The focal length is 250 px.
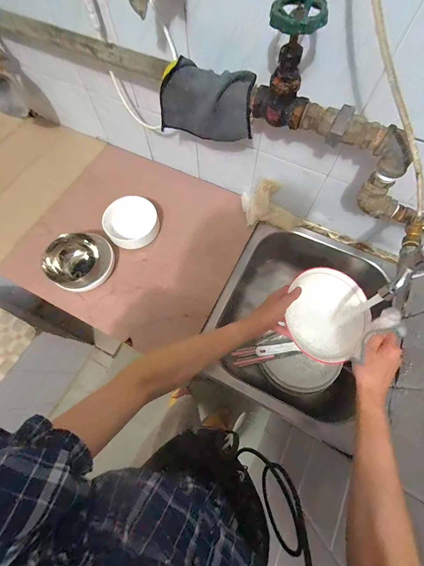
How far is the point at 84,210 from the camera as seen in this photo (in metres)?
0.678

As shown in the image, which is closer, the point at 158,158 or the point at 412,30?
the point at 412,30

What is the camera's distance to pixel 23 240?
2.040 feet

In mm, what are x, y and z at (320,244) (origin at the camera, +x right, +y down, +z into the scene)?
(271, -95, 625)

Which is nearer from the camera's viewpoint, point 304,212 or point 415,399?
point 415,399

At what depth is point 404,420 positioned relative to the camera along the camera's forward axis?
1.330ft

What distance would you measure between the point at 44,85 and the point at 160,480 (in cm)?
93.8

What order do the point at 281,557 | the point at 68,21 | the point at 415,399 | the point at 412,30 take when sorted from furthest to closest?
the point at 281,557
the point at 68,21
the point at 415,399
the point at 412,30

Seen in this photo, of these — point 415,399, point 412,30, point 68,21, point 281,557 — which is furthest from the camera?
point 281,557

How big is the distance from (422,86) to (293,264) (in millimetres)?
398

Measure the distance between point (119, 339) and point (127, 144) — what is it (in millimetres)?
534

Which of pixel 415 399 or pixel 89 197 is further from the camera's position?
pixel 89 197

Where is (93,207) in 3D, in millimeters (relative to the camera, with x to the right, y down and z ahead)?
(-324, -206, 686)

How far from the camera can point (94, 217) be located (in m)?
0.698

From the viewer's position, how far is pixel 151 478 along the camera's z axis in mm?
241

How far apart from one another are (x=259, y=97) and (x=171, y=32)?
194 mm

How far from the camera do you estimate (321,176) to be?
1.639 ft

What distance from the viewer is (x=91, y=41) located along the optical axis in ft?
1.339

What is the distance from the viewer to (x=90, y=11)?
0.410m

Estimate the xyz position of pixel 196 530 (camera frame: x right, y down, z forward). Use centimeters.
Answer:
(-1.3, 21.3, 21.5)

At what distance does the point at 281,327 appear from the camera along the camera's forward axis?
0.487 m

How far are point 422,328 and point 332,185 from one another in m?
0.319

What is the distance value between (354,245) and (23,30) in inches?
31.69
